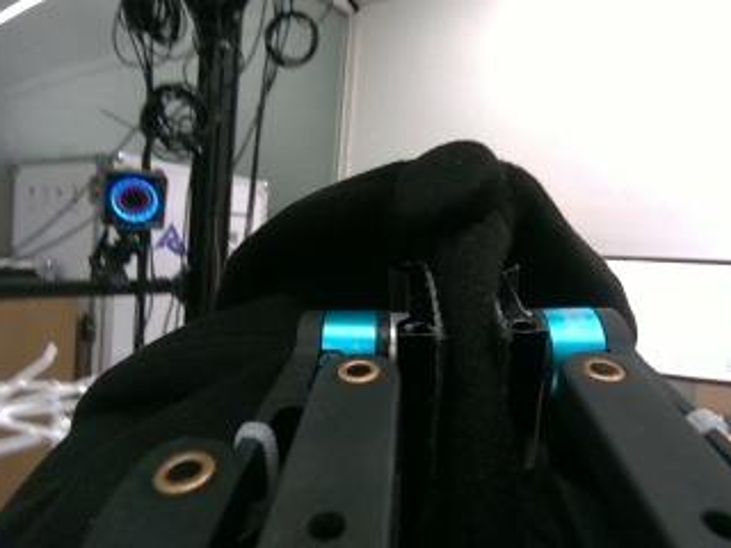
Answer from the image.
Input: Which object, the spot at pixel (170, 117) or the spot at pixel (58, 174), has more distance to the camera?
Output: The spot at pixel (58, 174) is further.
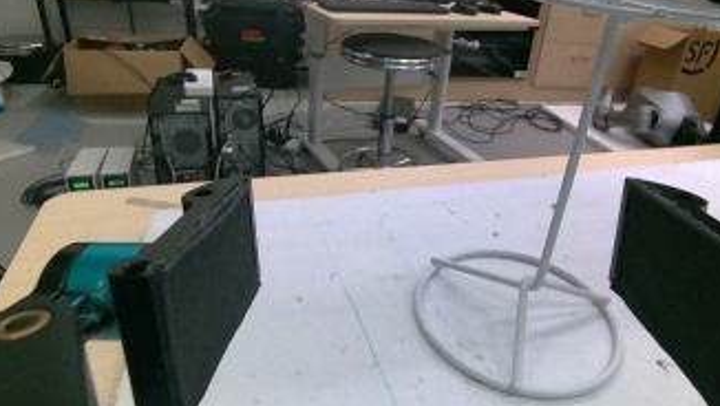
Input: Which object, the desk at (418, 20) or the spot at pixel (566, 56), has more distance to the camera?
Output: The spot at pixel (566, 56) is further.
